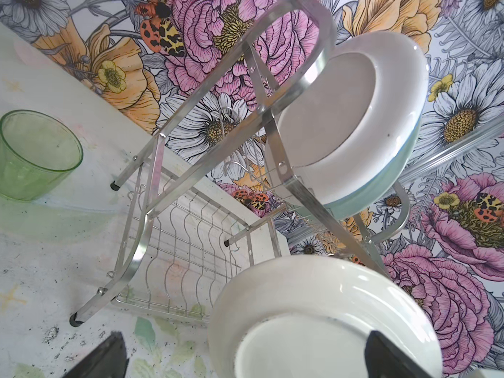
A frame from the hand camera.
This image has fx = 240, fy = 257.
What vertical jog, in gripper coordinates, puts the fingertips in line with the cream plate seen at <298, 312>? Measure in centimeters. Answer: Shift 5.8 cm down.
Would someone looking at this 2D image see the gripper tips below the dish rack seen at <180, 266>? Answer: Yes.
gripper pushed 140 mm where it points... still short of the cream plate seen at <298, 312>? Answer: No
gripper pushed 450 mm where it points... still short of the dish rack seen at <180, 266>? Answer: No
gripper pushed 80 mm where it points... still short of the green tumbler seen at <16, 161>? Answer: Yes
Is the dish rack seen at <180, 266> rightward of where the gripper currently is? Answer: No
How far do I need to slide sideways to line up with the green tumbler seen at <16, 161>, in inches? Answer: It comes to 9.8 in left.
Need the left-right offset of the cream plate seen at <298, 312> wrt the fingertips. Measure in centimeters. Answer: It's 3.9 cm right.
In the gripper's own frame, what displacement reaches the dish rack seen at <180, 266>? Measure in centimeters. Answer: Go 13.2 cm left, 23.4 cm down and 33.4 cm forward.
